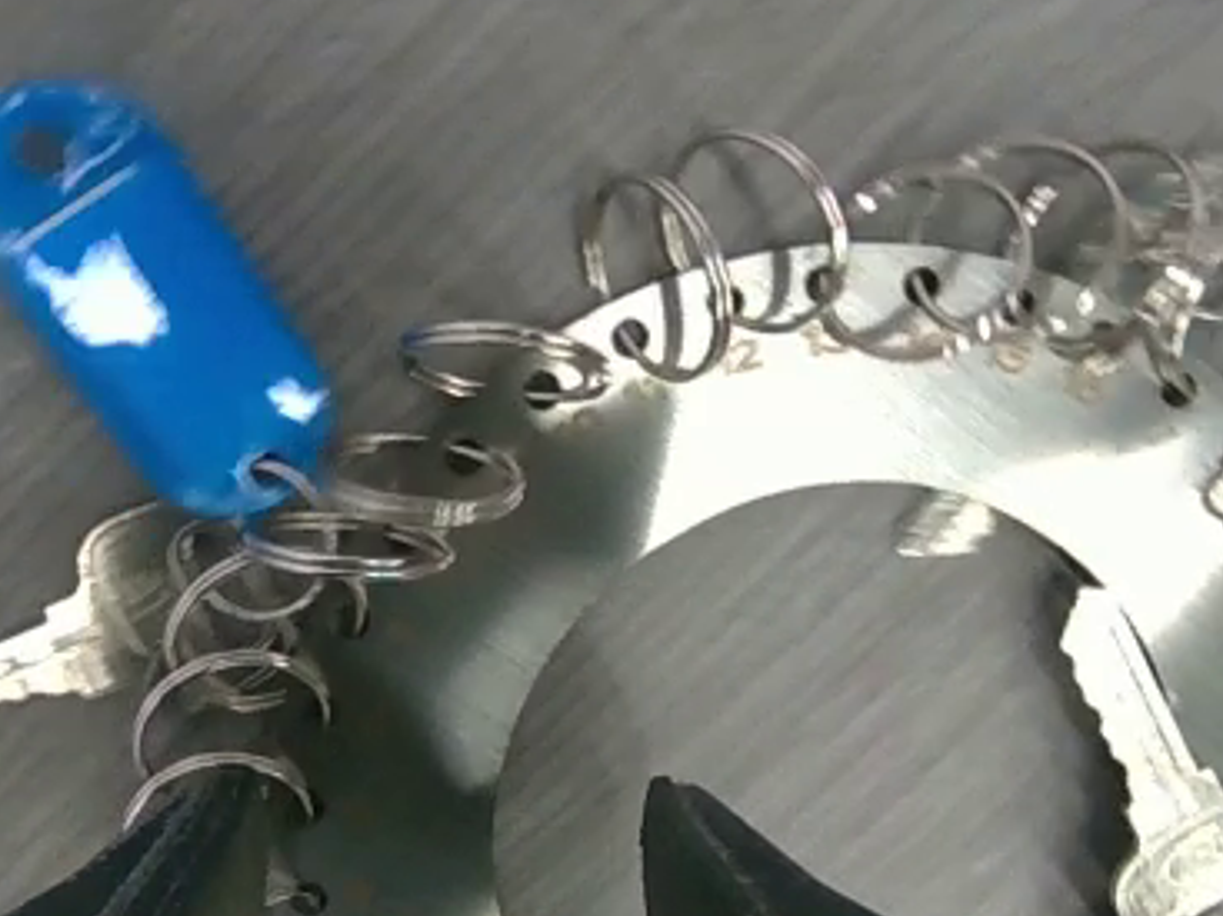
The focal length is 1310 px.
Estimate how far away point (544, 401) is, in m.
0.149
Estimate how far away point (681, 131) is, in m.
0.144
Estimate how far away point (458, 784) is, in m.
0.158
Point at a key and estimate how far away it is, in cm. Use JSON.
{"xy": [101, 624], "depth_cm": 15.0}
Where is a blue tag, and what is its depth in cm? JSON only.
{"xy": [94, 224], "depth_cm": 12.8}
